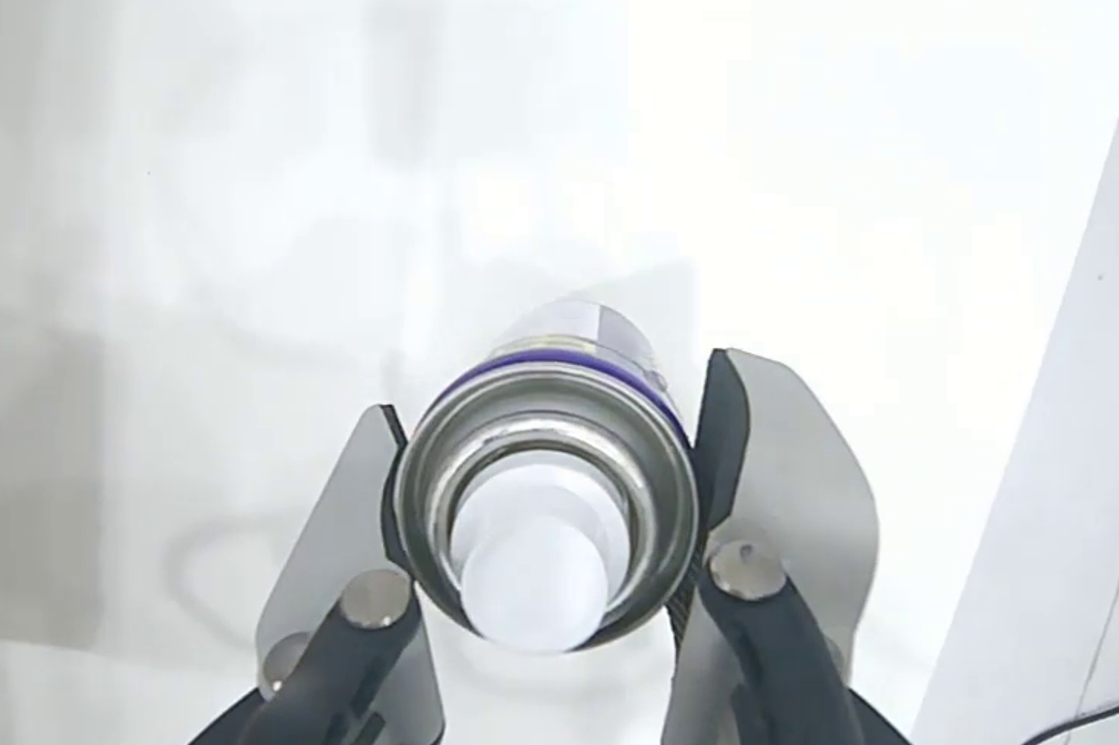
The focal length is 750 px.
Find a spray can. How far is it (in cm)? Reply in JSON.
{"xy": [546, 505], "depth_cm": 8.9}
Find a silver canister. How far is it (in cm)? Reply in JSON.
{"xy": [574, 380], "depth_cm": 9.8}
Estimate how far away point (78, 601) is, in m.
0.239
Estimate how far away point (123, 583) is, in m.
0.236
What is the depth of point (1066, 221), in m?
0.193
